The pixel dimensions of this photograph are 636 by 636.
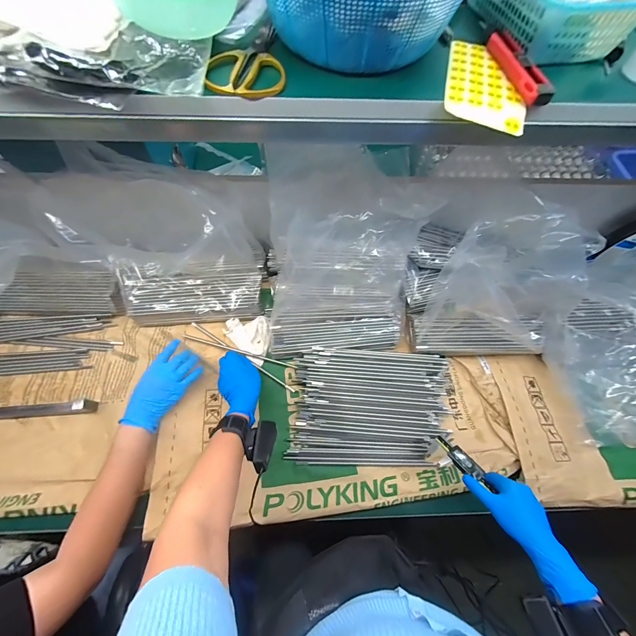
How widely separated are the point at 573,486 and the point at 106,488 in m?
0.831

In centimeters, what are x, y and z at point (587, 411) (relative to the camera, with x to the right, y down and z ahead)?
(55.2, 19.2, 58.7)

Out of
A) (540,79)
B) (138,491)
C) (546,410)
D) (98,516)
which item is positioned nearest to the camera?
(540,79)

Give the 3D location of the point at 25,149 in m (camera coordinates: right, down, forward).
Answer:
(-0.612, -0.352, 0.600)

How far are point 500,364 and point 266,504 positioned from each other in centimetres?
57.1

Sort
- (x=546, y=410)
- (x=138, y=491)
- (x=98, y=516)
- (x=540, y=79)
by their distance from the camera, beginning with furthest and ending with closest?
(x=546, y=410) → (x=138, y=491) → (x=98, y=516) → (x=540, y=79)

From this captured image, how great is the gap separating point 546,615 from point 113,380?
31.58 inches

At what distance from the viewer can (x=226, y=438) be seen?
16.03 inches

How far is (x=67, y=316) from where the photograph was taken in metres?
0.658

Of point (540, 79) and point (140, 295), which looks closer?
point (540, 79)

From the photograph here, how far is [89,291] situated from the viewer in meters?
0.630

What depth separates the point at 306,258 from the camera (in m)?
0.575

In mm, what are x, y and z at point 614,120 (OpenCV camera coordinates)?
(411, -274, 398)

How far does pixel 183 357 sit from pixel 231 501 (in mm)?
331

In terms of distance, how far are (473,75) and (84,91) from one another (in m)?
0.441

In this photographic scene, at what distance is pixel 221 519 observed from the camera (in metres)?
0.307

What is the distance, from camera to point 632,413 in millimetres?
569

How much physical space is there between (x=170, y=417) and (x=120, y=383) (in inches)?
6.00

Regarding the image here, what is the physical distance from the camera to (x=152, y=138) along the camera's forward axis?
0.373 metres

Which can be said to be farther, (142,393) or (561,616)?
(142,393)

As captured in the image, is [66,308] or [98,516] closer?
[98,516]

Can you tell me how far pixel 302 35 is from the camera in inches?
12.49

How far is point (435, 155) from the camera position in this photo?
803 mm
